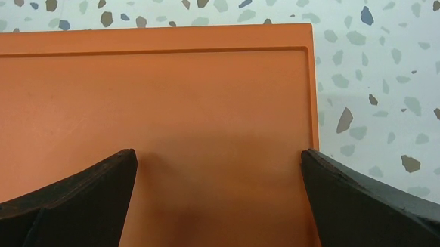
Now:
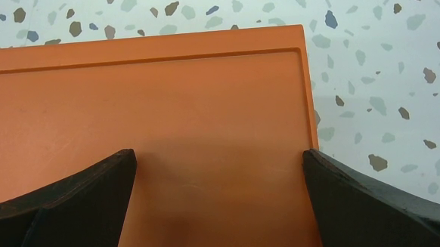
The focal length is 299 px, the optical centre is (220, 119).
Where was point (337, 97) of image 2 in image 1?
[371, 95]
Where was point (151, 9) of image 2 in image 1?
[183, 0]
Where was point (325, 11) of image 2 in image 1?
[361, 7]
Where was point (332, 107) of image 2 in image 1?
[365, 106]
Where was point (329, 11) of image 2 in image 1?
[365, 7]
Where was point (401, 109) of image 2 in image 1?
[436, 110]
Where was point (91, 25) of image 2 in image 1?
[123, 15]
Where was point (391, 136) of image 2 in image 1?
[426, 137]
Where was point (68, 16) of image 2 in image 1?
[99, 6]
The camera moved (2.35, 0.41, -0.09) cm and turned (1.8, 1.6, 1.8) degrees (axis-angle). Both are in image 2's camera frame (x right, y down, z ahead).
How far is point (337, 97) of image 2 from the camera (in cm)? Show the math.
Match in image 1: (371, 95)
Lens distortion: small
Corrected for the turn = (371, 95) rotated by (-1.8, -1.6, -1.8) degrees = (360, 100)
Parallax in x = 360 - 337 = 23 px
Pixels from centre = 360 - 220 = 140 px
Depth = (focal length * move right - pixels from centre * move ahead) / parallax = (299 * 2.35 - 140 * (-0.09)) / 23 = (702.65 - (-12.6)) / 23 = 715.25 / 23 = 31.1 cm
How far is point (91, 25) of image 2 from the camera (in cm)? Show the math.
Match in image 1: (123, 15)
Lens distortion: small
Corrected for the turn = (123, 15) rotated by (-1.8, -1.6, -1.8) degrees = (112, 28)
Parallax in x = 112 - 91 = 21 px
Pixels from centre = 112 - 220 = -108 px
Depth = (focal length * move right - pixels from centre * move ahead) / parallax = (299 * 2.35 - (-108) * (-0.09)) / 21 = (702.65 - 9.72) / 21 = 692.93 / 21 = 33.0 cm
